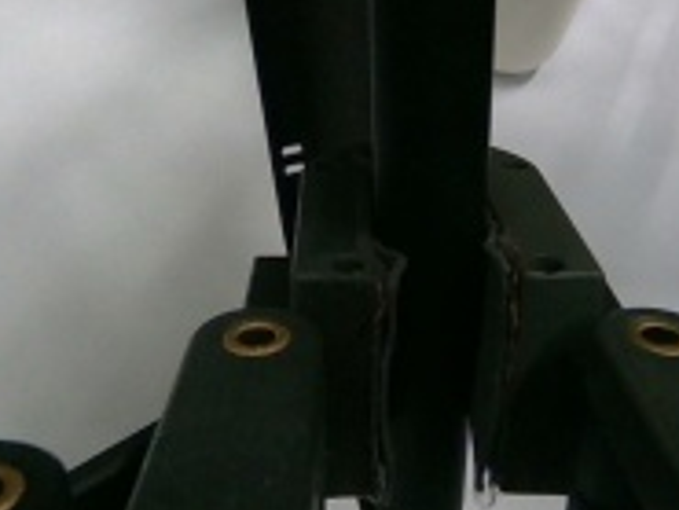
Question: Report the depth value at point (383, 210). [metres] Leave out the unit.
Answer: 0.081

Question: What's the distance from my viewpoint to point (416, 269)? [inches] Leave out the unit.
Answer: 3.2

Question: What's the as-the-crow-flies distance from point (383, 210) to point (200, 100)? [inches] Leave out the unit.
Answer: 8.0

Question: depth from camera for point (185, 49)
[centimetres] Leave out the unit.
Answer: 28.6

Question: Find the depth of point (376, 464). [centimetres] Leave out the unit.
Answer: 8.1

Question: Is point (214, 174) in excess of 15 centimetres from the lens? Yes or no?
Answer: yes

